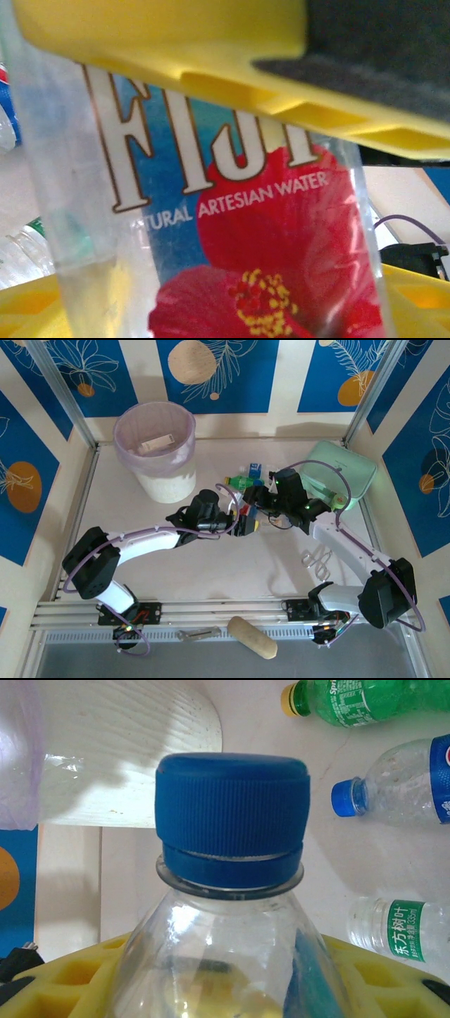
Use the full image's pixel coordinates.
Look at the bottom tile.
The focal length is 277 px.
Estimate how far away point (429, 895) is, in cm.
20.7
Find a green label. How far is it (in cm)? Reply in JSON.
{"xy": [397, 937], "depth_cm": 17.9}
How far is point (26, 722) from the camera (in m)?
0.22
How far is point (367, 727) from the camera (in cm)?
24.5
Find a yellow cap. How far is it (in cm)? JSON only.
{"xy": [288, 700], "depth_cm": 26.4}
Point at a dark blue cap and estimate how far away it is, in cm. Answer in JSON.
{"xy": [231, 813], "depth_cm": 5.8}
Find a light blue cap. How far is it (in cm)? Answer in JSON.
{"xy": [343, 798], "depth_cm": 21.8}
